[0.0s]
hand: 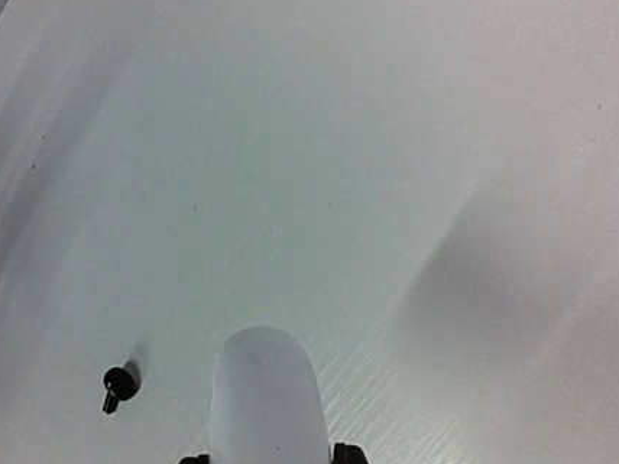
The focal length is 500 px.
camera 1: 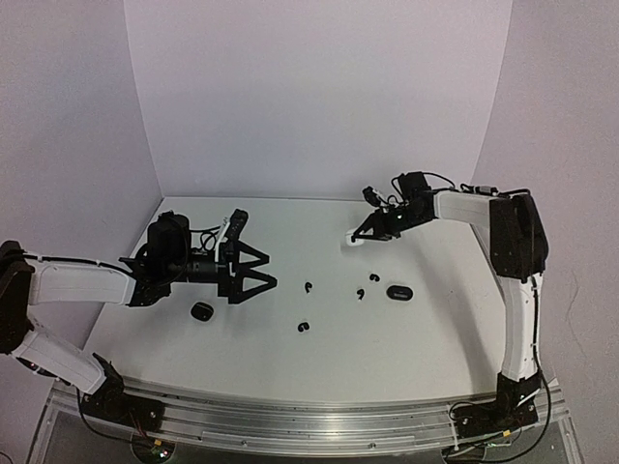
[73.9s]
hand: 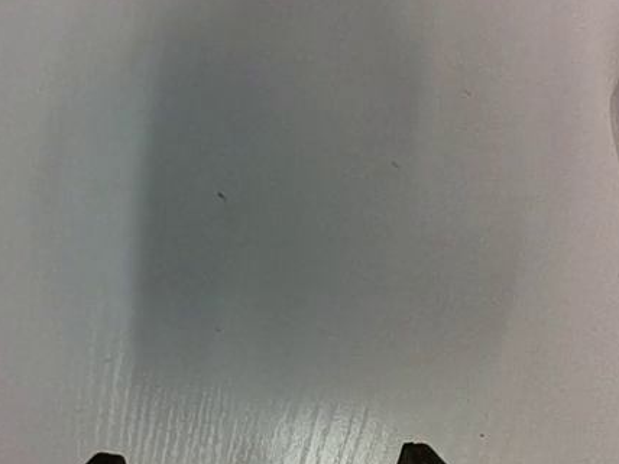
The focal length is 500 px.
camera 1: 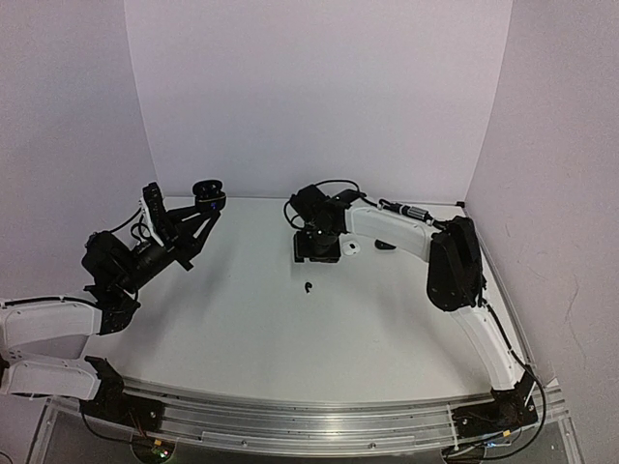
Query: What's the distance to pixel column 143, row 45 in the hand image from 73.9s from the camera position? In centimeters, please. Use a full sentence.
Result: As far as I can tell, pixel column 143, row 45 in the hand image from 73.9s is 14.4 cm from the camera.
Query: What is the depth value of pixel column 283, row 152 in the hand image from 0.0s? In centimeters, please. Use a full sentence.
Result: From the lens, pixel column 283, row 152 in the hand image from 0.0s is about 23.1 cm away.
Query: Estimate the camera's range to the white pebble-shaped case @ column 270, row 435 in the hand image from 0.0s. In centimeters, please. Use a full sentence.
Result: The depth of the white pebble-shaped case @ column 270, row 435 in the hand image from 0.0s is 8.2 cm.
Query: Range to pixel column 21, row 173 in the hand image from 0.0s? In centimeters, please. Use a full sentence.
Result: Pixel column 21, row 173 in the hand image from 0.0s lies at roughly 37.2 cm from the camera.
